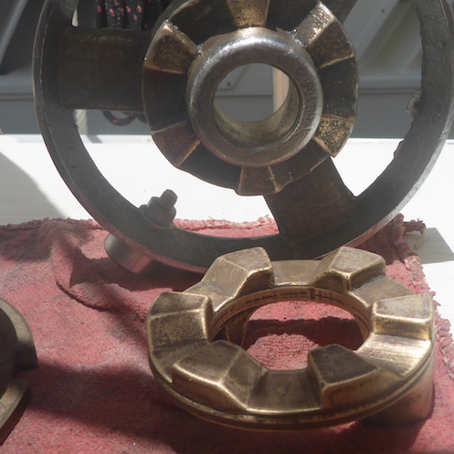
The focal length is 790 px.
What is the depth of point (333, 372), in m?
0.226
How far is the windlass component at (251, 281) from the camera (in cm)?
24.5
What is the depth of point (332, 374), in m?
0.226
